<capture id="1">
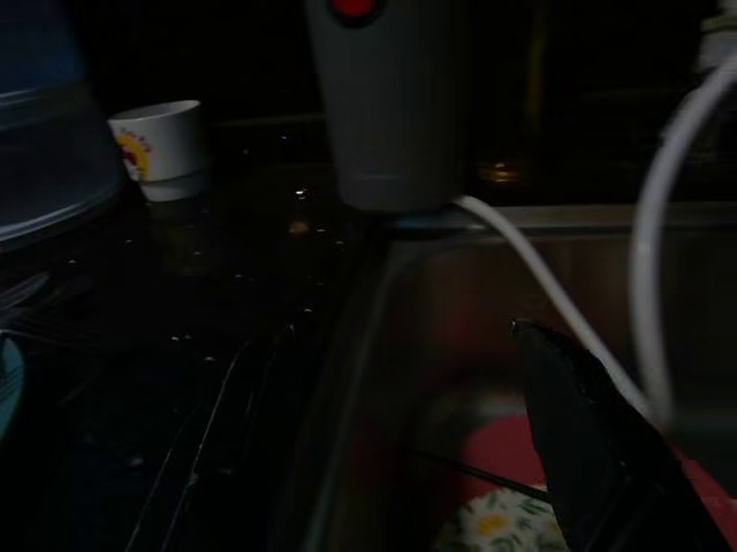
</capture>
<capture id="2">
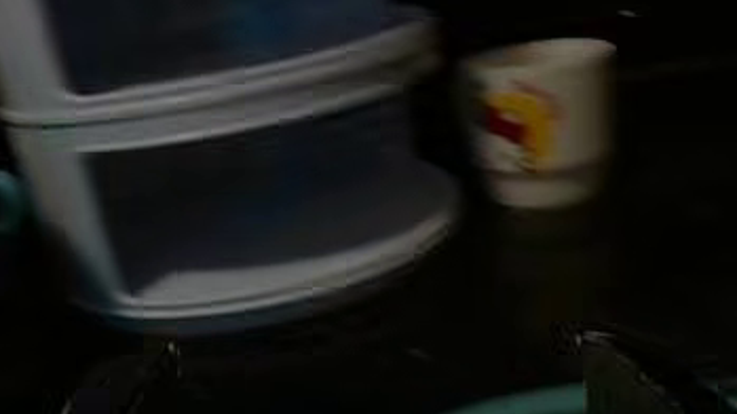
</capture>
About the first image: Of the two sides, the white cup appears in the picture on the left.
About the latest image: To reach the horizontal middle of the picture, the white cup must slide left.
